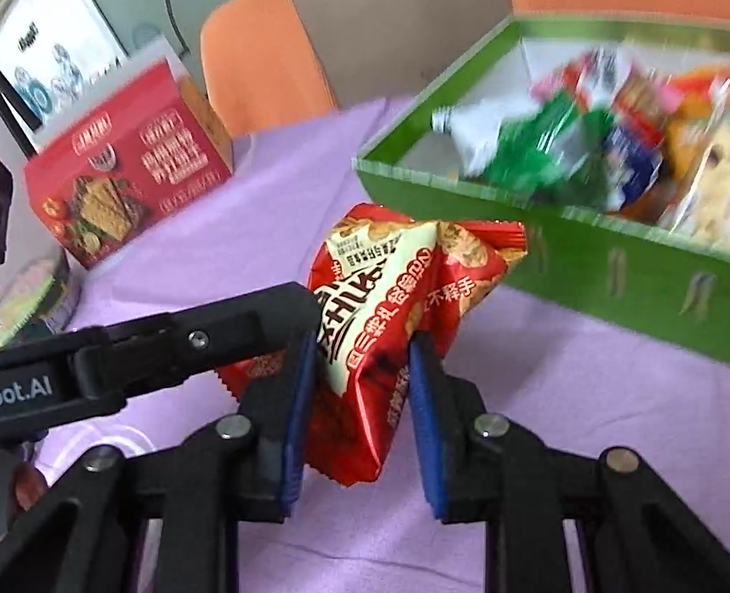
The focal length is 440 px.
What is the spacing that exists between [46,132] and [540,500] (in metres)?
0.587

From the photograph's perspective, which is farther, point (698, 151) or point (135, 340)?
point (698, 151)

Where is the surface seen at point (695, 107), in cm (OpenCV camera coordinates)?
(15.6, -8.1, 14.8)

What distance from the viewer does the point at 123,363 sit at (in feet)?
0.270

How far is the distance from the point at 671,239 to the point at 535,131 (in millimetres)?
62

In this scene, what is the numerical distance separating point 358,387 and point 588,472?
0.056 m

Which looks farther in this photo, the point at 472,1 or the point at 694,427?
the point at 472,1

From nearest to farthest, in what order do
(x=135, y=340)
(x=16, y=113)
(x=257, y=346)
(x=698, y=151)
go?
1. (x=135, y=340)
2. (x=257, y=346)
3. (x=698, y=151)
4. (x=16, y=113)

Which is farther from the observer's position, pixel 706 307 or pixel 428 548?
pixel 428 548

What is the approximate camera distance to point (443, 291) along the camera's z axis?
0.121 meters

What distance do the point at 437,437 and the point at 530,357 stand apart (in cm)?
13.3

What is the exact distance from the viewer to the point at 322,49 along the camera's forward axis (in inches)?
28.32

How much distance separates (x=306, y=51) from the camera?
761 mm

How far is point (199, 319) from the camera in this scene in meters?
0.109

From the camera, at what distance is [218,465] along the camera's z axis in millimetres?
69

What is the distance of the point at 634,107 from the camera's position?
17.0 centimetres

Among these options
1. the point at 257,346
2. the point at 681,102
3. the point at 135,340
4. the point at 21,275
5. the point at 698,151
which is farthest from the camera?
the point at 21,275

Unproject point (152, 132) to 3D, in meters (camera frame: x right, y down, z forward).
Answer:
(-0.216, -0.161, 0.387)

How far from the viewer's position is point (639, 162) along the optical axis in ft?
0.463

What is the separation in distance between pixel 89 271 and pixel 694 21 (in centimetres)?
63.1

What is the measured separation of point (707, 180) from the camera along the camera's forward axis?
0.410 feet

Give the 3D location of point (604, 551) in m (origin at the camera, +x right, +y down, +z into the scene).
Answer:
(0.038, 0.043, 0.055)

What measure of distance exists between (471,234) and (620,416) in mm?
109
